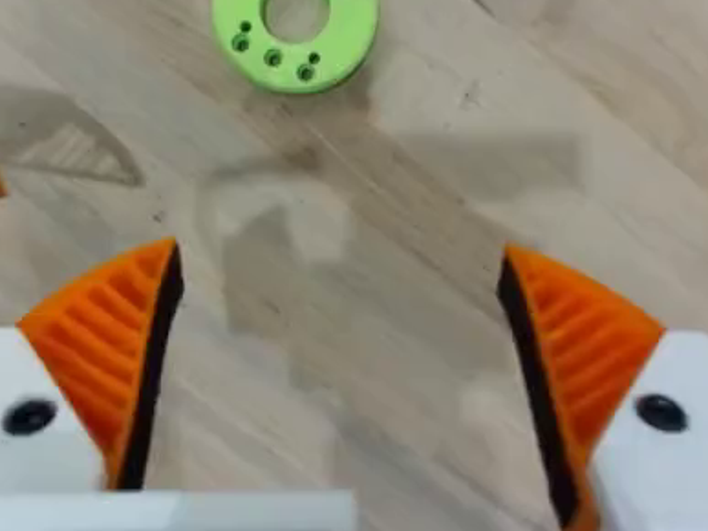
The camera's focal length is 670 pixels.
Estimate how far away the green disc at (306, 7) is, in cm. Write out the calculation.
Actual span ≈ 8.8 cm
Edge pixels: (213, 7), (377, 7)
Apparent span = 377 - 213 = 164 px
Distance from the camera = focal length × actual span / apparent span = 670 × 8.8 / 164 = 36.0 cm
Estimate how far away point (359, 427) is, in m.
0.410
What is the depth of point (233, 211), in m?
0.391
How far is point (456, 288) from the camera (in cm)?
40.0
